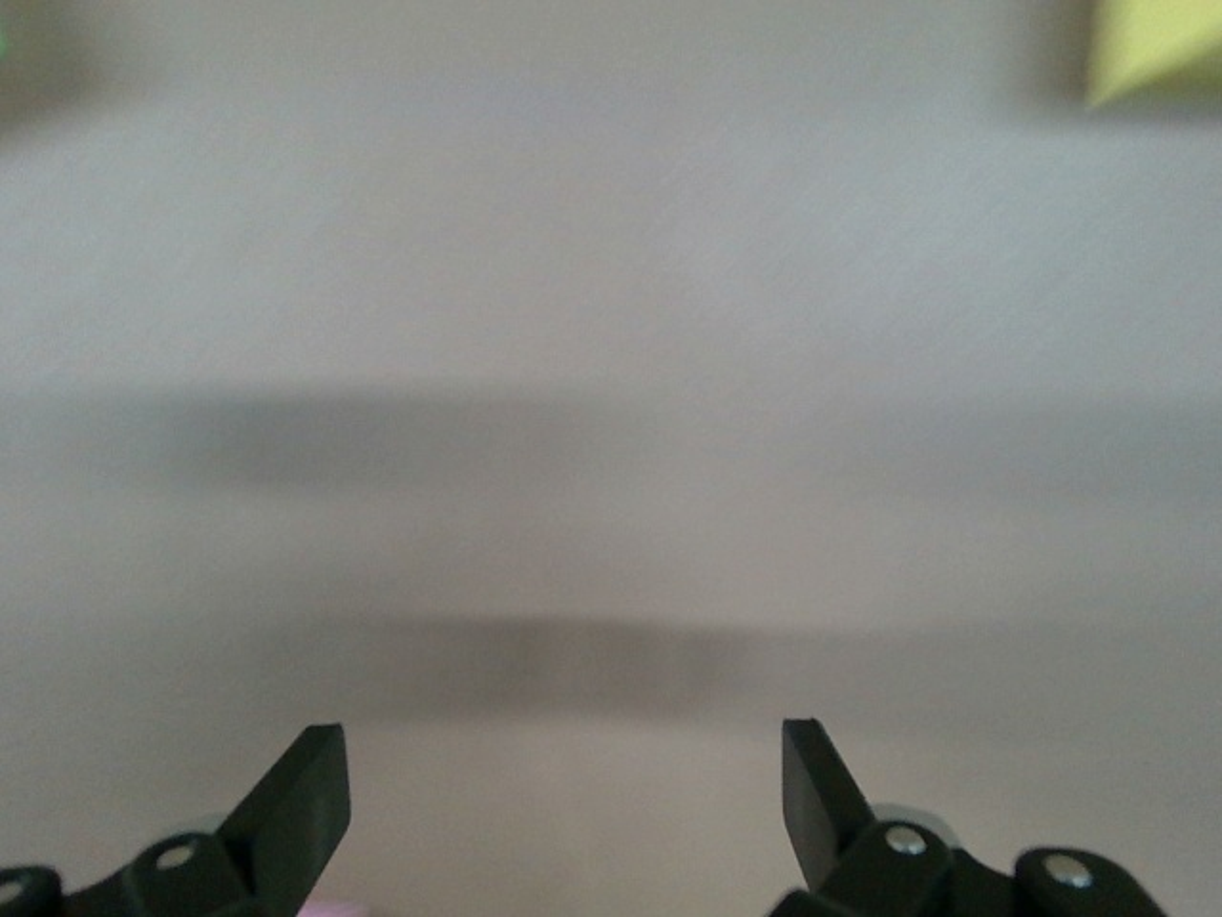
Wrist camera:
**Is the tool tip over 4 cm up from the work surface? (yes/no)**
Yes

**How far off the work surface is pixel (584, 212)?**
Its height is 0 cm.

